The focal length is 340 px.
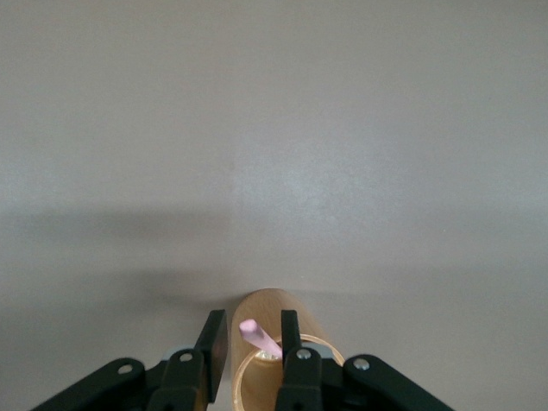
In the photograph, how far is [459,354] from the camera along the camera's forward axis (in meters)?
0.361

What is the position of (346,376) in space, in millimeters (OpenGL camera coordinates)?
(23, -55, -107)

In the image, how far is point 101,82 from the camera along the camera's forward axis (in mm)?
318

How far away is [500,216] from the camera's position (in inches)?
14.37

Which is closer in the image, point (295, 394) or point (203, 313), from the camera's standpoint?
point (295, 394)

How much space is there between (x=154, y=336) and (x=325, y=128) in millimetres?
269

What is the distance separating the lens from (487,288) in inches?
14.34

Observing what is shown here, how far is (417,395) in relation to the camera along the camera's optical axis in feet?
0.306

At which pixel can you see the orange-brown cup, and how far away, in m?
(272, 320), 0.250 m

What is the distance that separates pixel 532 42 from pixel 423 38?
12.8 cm

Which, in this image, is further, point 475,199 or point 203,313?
point 475,199

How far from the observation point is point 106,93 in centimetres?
31.9

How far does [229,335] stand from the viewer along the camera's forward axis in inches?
12.97

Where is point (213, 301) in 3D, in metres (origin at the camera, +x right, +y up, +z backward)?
(-0.060, -0.096, -0.332)

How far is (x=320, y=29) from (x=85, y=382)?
0.351m

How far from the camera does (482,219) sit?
1.190 ft

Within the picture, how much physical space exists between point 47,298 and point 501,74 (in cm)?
52.3

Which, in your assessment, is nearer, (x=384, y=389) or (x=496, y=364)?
(x=384, y=389)
